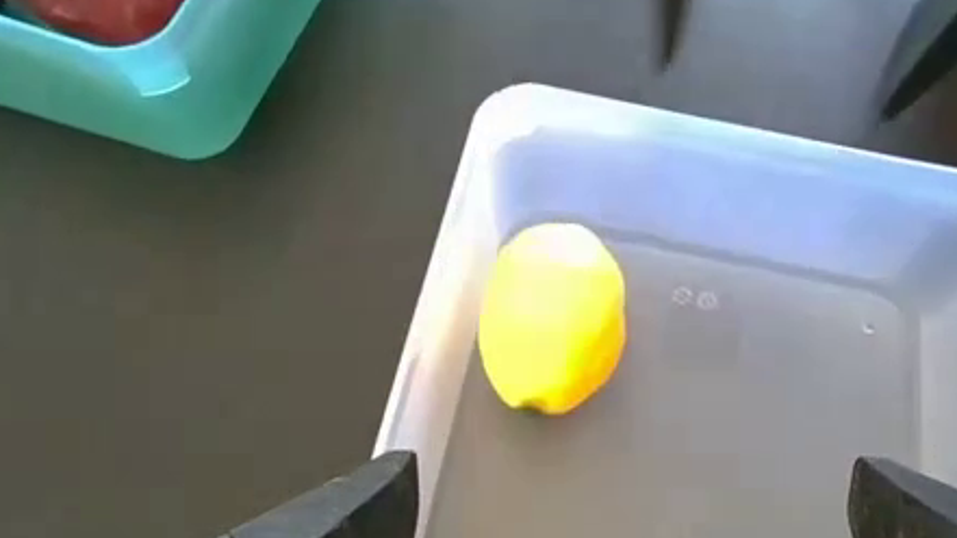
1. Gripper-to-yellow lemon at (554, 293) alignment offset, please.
left 0.6 inches, up 0.0 inches
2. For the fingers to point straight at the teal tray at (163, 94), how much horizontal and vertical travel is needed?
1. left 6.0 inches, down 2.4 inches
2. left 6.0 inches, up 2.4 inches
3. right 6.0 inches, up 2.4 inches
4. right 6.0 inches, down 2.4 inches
2
